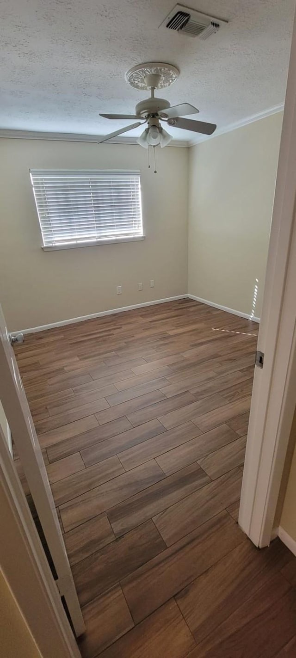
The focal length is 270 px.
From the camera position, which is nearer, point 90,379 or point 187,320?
point 90,379

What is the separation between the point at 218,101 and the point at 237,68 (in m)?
0.62

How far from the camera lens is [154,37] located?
1591mm

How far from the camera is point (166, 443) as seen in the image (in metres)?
1.82

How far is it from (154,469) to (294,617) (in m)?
0.84

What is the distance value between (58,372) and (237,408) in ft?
5.83

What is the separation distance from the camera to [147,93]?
7.54 ft

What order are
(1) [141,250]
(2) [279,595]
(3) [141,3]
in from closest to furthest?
(2) [279,595], (3) [141,3], (1) [141,250]

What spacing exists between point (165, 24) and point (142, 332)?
8.99 ft

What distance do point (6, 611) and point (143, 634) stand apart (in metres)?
0.79

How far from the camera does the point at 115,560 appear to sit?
3.98 feet

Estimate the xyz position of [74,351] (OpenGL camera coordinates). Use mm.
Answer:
(-872, -270, -3205)

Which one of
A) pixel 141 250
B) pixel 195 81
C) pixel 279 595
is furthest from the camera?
pixel 141 250

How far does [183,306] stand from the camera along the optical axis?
4484 mm

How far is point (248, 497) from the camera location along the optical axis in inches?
46.9

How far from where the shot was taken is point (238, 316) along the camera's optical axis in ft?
13.0

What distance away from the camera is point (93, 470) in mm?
1663

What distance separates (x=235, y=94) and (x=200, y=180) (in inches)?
65.7

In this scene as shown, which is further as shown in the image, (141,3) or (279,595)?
(141,3)

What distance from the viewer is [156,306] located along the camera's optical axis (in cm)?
457

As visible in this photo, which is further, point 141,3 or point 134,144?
point 134,144

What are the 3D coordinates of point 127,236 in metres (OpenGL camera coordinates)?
(-0.30, 1.40, -4.08)

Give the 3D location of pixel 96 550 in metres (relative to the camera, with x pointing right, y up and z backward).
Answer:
(-0.24, -1.03, -1.25)
